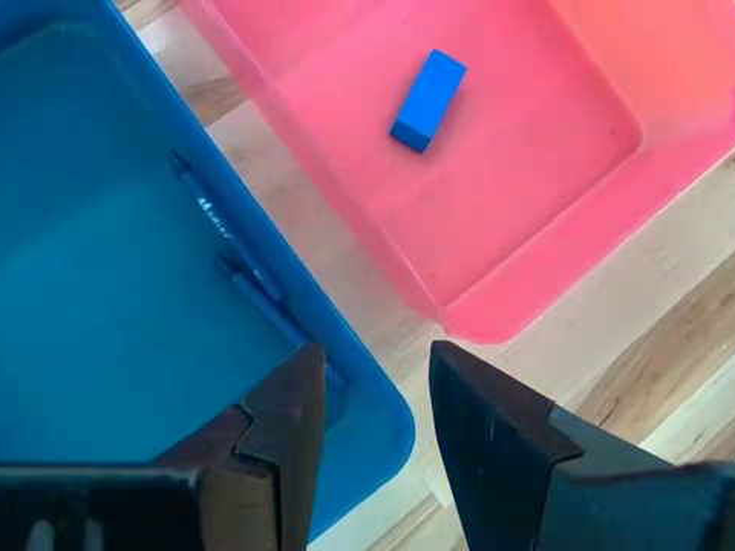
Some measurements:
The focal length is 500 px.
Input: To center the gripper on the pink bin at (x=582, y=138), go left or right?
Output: Looks like right.
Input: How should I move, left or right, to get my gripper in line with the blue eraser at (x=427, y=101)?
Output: My answer: right.
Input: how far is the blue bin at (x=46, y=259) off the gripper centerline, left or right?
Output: 0.146 meters left, approximately.
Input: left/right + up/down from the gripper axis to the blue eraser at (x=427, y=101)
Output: It's 0.033 meters right and 0.055 meters up in the gripper's frame.
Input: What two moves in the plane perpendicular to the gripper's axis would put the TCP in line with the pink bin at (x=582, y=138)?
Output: Aligning the claw with the pink bin at (x=582, y=138) in the gripper's own frame takes 0.121 meters right and 0.036 meters up.
